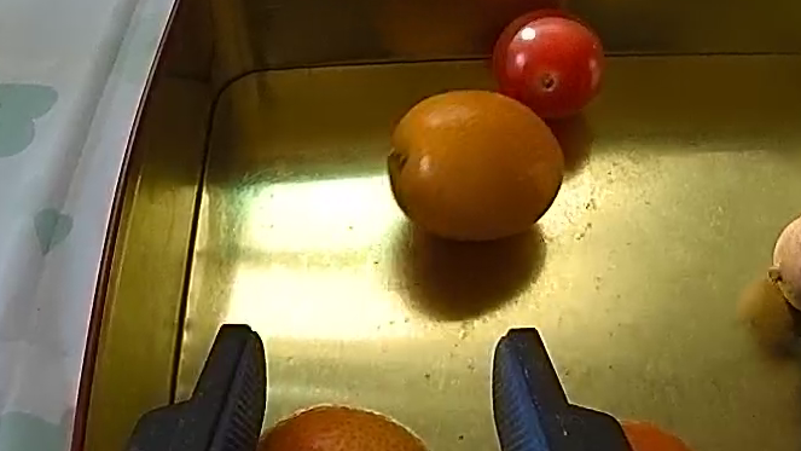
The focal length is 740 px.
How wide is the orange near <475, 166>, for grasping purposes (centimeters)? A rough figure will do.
about 4 centimeters

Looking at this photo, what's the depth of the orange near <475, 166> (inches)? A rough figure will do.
about 6 inches

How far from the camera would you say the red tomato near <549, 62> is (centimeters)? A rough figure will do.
about 19 centimeters

